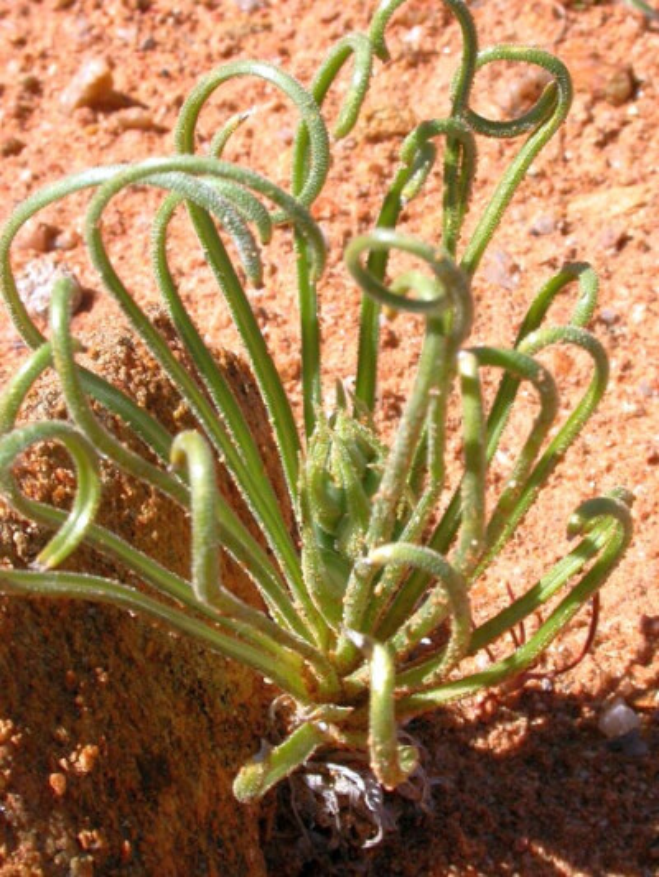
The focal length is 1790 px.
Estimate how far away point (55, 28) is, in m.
0.349
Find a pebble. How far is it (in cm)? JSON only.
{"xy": [43, 285], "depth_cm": 30.5}
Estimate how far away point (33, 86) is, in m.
0.340
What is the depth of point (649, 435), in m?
0.281
